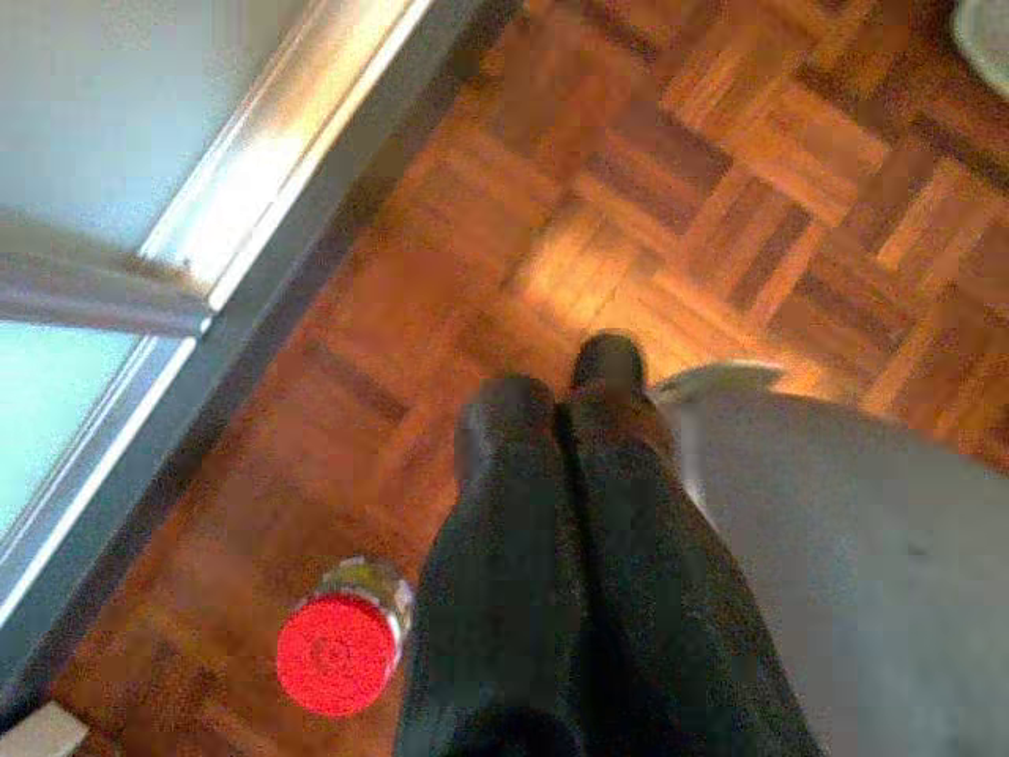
> Quick check: width of the bottle?
Approximately 90 mm.
> How long is the bottle at its longest point?
Approximately 145 mm.
> Estimate depth: the bottle.
Approximately 488 mm.
